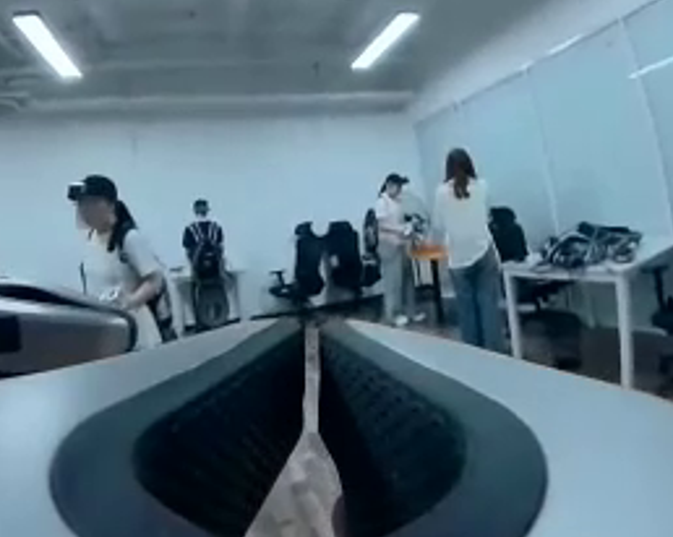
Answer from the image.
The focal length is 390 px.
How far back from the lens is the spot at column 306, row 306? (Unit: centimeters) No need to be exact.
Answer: Roughly 496 cm.
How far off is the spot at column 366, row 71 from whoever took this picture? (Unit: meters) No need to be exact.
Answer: It's 4.67 m away.
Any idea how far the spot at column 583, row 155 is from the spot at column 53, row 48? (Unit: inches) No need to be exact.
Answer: It comes to 176 in.
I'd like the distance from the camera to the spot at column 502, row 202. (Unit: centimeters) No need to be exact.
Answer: Depth: 408 cm.
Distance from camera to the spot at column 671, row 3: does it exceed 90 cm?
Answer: Yes.
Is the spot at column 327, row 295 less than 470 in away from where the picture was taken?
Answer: Yes.
